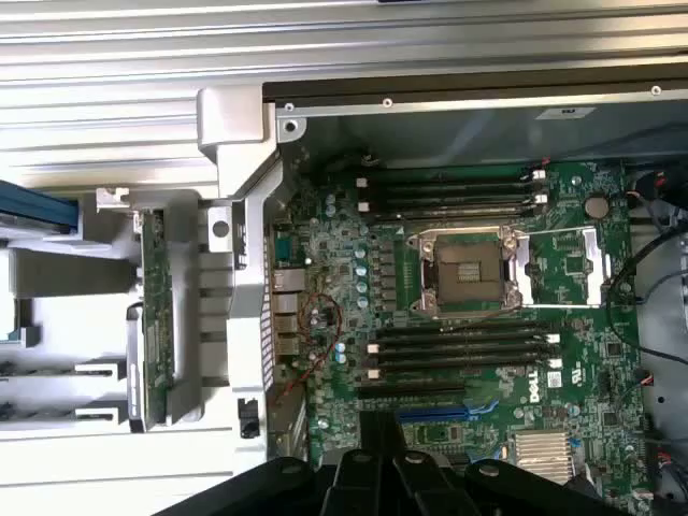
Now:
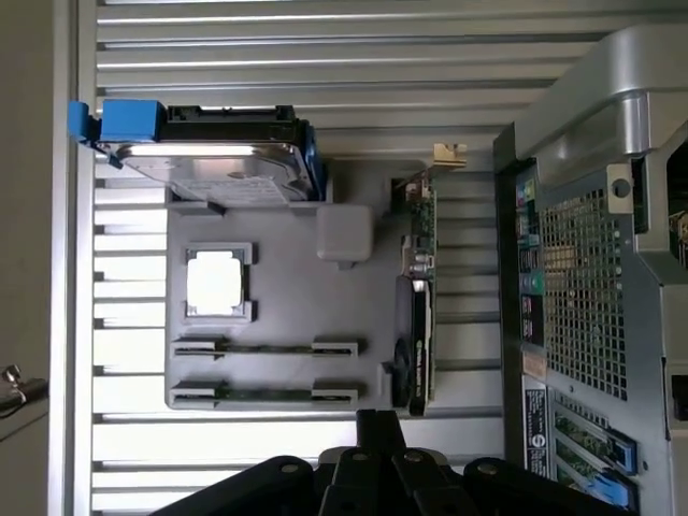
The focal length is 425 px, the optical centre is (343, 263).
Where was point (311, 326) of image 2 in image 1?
[88, 348]
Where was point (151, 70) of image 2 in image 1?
out of view
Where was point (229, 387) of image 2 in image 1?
[12, 409]
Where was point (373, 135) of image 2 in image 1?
[151, 168]
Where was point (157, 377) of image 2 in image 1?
out of view
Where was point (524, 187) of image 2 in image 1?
hidden
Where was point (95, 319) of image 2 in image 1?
out of view
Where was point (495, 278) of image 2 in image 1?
hidden
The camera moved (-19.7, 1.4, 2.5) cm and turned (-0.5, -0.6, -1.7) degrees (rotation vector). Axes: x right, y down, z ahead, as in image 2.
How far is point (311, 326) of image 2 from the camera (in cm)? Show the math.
Match in image 1: (88, 348)
Lens distortion: small
With the camera's turn undone = (88, 348) rotated by (0.5, 0.6, 1.7) degrees = (92, 336)
Shift in x = 92 − 311 = -219 px
Pixels from centre = 92 − 343 = -251 px
Depth = (focal length × move right − pixels from centre × move ahead) / shift = (425 × (-19.7) − (-251) × 2.5) / (-219) = (-8372.5 − (-627.5)) / (-219) = -7745 / (-219) = 35.4 cm
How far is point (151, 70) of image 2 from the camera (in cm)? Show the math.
Match in image 1: out of view, so can't triangulate
Depth by eye ≈ 36.9 cm
